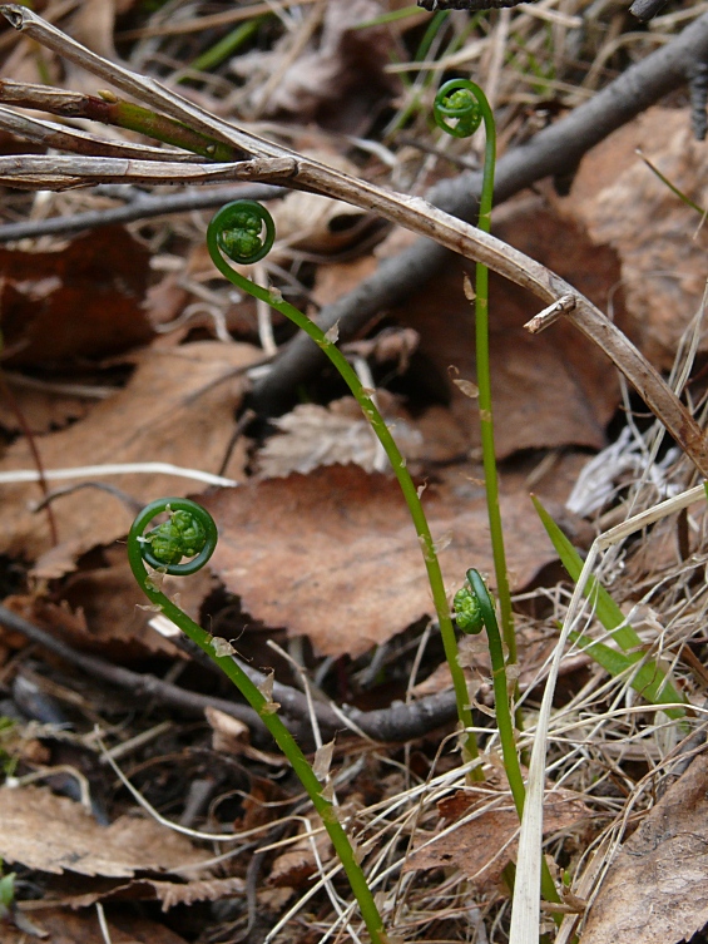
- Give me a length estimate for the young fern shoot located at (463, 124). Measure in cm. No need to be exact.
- about 11 cm
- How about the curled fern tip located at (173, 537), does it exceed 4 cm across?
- no
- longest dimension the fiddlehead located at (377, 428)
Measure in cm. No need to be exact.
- about 11 cm
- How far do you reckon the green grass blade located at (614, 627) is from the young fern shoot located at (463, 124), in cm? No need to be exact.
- about 10 cm
